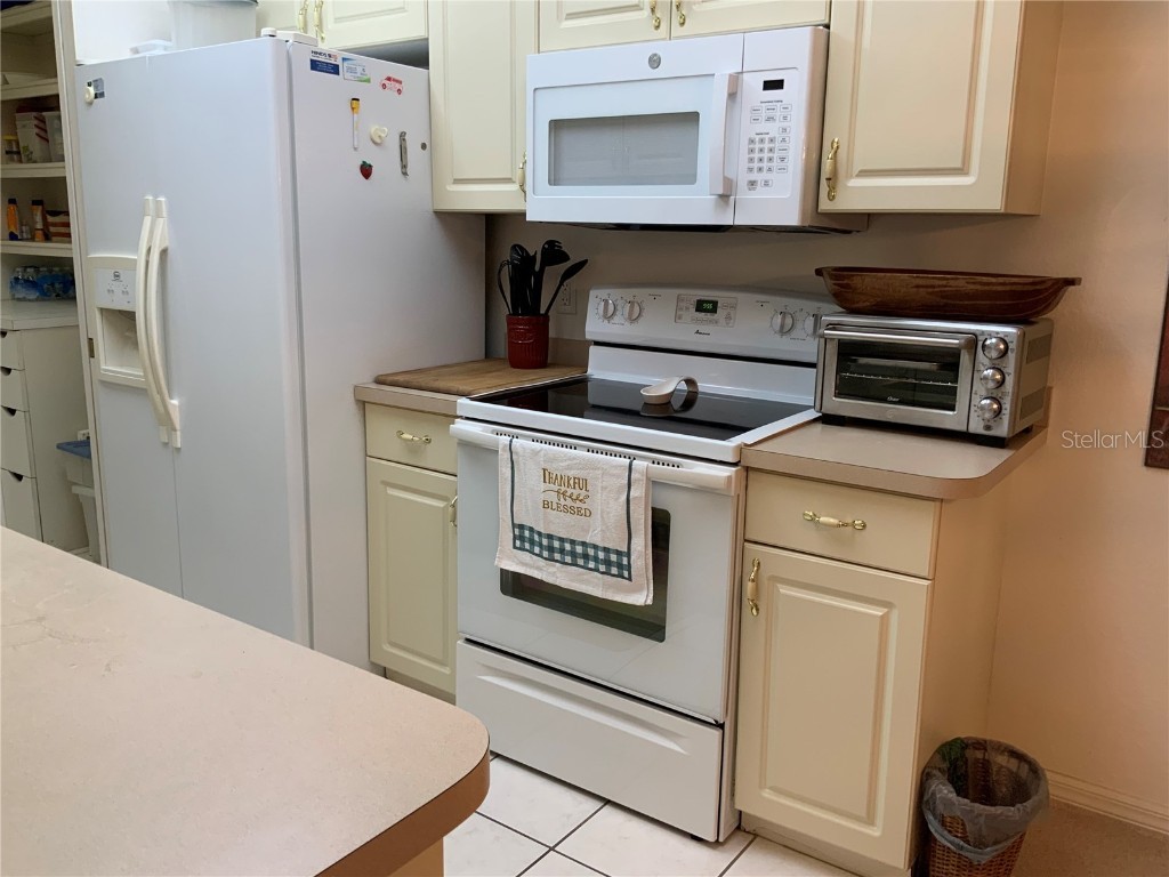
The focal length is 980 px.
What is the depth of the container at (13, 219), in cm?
462.2
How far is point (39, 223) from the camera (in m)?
4.445
